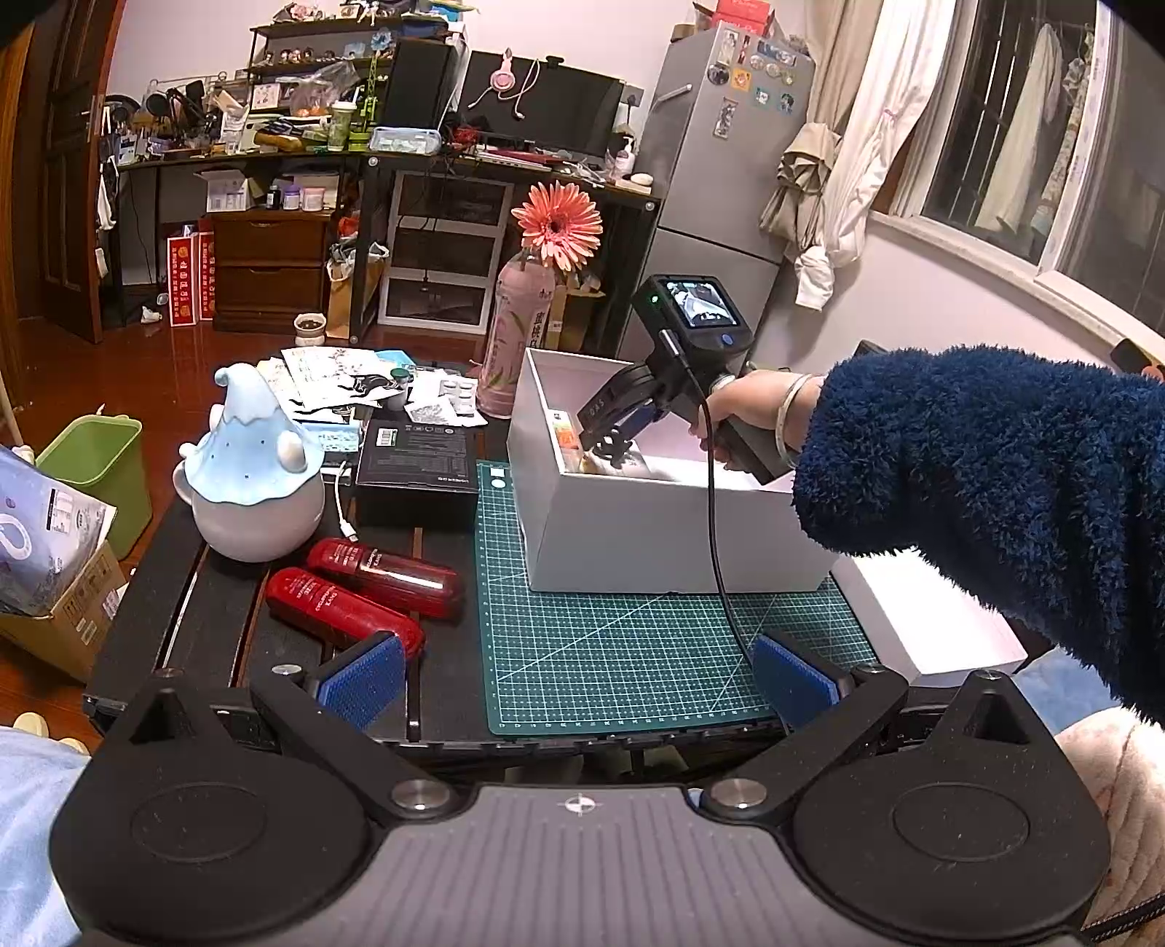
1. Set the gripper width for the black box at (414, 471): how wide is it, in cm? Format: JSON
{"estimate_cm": 10.1}
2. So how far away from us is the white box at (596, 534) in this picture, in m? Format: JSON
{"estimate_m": 0.387}
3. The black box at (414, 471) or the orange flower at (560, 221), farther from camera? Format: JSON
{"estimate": "orange flower"}
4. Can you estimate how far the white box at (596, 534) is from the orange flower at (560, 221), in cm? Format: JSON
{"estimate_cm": 32.7}
